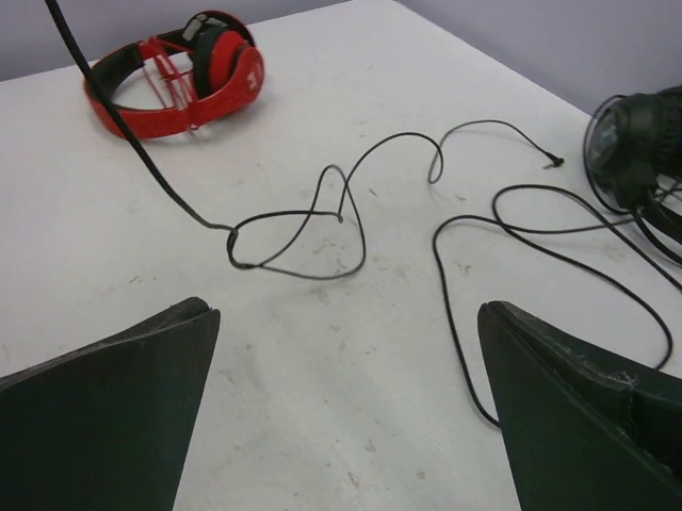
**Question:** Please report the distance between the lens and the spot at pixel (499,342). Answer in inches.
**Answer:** The depth is 5.1 inches.

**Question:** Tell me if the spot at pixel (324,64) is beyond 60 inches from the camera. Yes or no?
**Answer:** no

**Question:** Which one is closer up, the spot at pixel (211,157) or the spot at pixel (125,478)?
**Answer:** Should be the spot at pixel (125,478).

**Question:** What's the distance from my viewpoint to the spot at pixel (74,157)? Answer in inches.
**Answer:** The depth is 18.8 inches.

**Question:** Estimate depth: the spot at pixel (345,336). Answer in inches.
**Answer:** Depth: 14.4 inches.

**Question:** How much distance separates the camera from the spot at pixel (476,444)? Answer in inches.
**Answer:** I'd say 12.5 inches.

